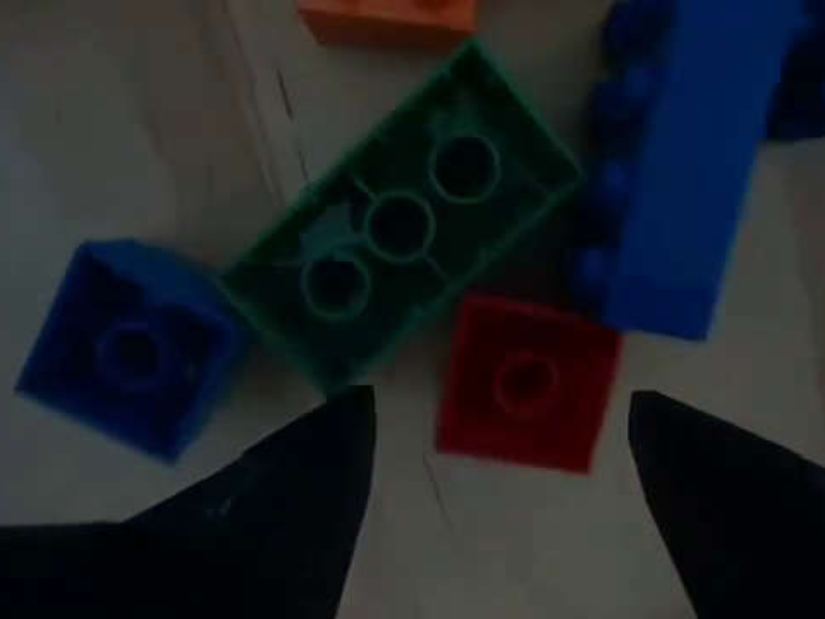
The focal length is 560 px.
the small blue block at (126,351) width: 3.4 cm
depth at the upturned green block at (401,226): 10.5 cm
distance from camera to the small red block at (528,382): 11.0 cm
